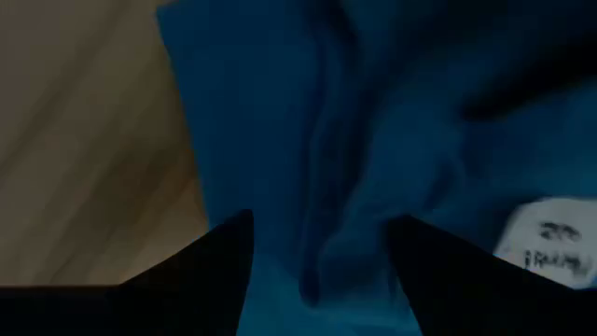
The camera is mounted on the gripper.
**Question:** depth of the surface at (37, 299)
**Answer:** 3.5 cm

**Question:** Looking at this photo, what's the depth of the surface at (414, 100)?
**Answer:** 10.0 cm

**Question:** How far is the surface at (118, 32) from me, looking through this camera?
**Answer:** 9.9 cm

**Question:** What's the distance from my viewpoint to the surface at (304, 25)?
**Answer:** 10.3 cm

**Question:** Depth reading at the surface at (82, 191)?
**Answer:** 10.5 cm

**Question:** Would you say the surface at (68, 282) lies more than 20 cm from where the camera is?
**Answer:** no

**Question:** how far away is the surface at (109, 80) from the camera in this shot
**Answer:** 10.1 cm

